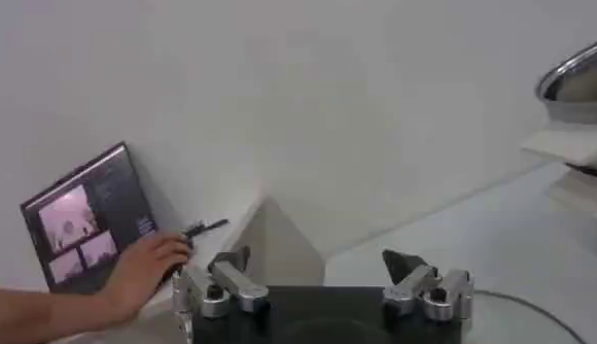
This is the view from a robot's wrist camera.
- Quick one: depth of point column 488, row 195 in cm? Round it. Answer in a sentence.
- From the look of it, point column 488, row 195 is 64 cm from the camera.
- Taking depth into account, what's the distance between point column 260, row 115 and point column 434, row 61 in cm? Round it. Answer in a sentence.
- A straight line from point column 260, row 115 to point column 434, row 61 would be 34 cm long.
- What's the range from the camera to point column 260, row 115 in cm? Round it. Tell me briefly.
- The scene depth at point column 260, row 115 is 68 cm.
- How far from the camera would you say point column 434, row 61 is in cm? Round it. Answer in a sentence.
- Along the camera's viewing axis, point column 434, row 61 is 60 cm out.
- what's the real distance point column 391, row 112 to point column 488, row 195
Measure in cm. Round it. Answer in a sentence.
- From point column 391, row 112 to point column 488, row 195 it is 24 cm.
- What's the camera's distance to point column 59, row 119 in cm? Round it. Answer in a sentence.
- Relative to the camera, point column 59, row 119 sits at a depth of 76 cm.
- Estimate the camera's range to point column 391, row 112. Measure in cm. Round it. Answer in a sentence.
- Seen from the camera, point column 391, row 112 lies at a depth of 64 cm.
